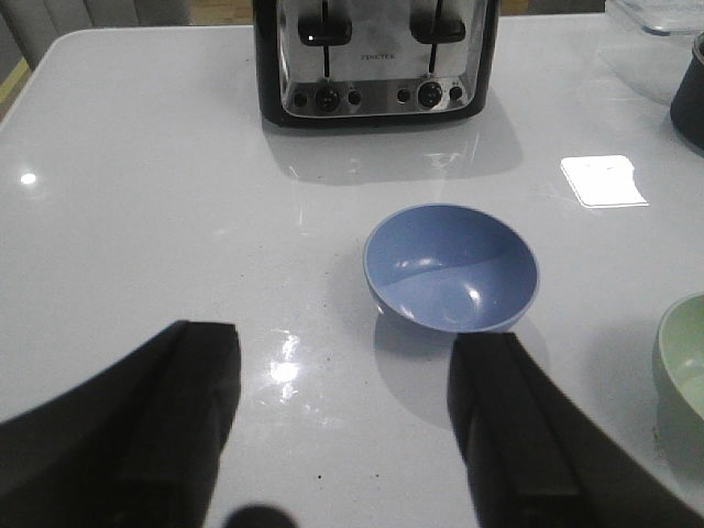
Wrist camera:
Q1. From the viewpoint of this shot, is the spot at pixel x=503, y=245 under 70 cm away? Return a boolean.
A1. true

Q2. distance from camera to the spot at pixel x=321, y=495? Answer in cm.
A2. 34.9

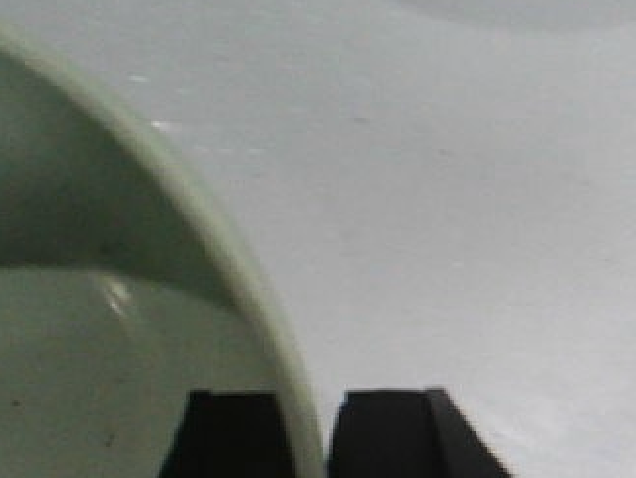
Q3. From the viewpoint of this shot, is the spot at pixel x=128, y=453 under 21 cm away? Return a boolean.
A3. true

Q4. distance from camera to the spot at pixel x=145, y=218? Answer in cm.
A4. 16.0

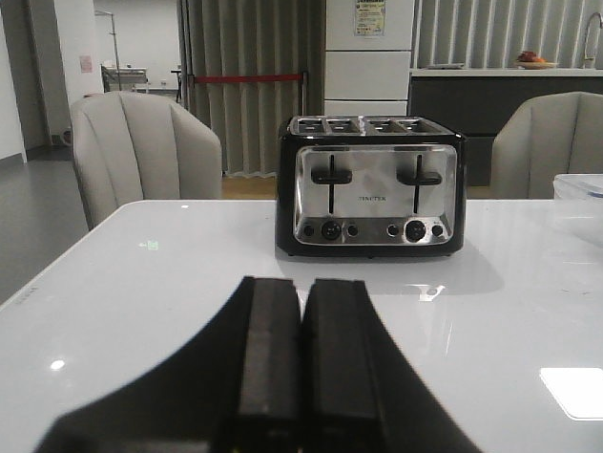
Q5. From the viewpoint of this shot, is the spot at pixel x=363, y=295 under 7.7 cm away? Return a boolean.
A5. false

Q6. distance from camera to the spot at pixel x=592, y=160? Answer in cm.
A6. 155.5

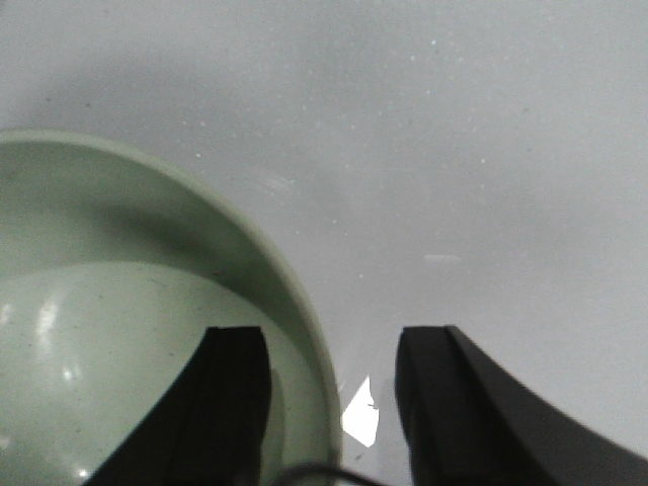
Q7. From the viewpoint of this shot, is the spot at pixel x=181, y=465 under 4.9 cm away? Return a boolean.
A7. false

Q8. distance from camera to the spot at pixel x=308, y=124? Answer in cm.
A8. 16.5

